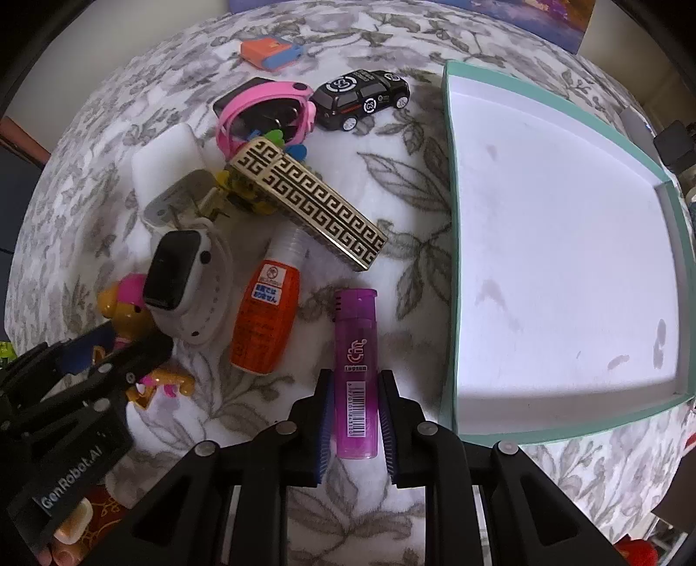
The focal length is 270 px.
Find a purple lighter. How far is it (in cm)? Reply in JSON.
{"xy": [356, 370], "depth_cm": 11.0}
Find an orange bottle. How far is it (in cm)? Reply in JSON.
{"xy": [265, 322], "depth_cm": 11.5}
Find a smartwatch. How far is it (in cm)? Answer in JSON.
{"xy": [182, 278], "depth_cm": 9.2}
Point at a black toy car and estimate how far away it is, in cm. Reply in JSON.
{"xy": [360, 100], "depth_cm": 13.0}
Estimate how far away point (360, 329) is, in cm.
11.4
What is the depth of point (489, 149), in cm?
13.6
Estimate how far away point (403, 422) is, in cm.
8.0
